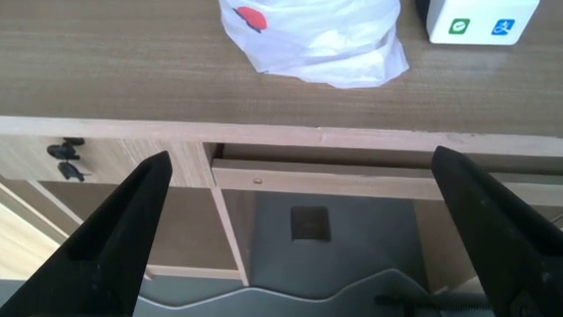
Q1. which is nearer, the spot at pixel (506, 40) or the spot at pixel (7, 218)
Answer in a sentence.
A1. Comparing the spot at pixel (506, 40) and the spot at pixel (7, 218), the smaller distance from the camera belongs to the spot at pixel (506, 40).

Q2. Could you estimate how far the spot at pixel (278, 301) is from the camera? Roughly is fine. Answer in a sentence.
A2. By my estimate, the spot at pixel (278, 301) is 31 inches from the camera.

Q3. Which is the far one, the spot at pixel (205, 20) or the spot at pixel (322, 241)? Answer in a sentence.
A3. Of the pair the spot at pixel (205, 20) and the spot at pixel (322, 241), the one farther out is the spot at pixel (322, 241).

Q4. What's farther from the viewpoint: the spot at pixel (29, 79) or the spot at pixel (47, 173)? Answer in a sentence.
A4. As for the spot at pixel (29, 79) and the spot at pixel (47, 173), the farther away is the spot at pixel (47, 173).

Q5. The spot at pixel (506, 40) and the spot at pixel (29, 79): distance? Roughly is fine. Answer in a sentence.
A5. The spot at pixel (506, 40) and the spot at pixel (29, 79) sit about 19 inches from each other.

Q6. Distance of the spot at pixel (278, 301) relative to the spot at pixel (322, 241)? Roughly is fine. Answer in a sentence.
A6. The straight-line distance between the spot at pixel (322, 241) and the spot at pixel (278, 301) is 7 inches.

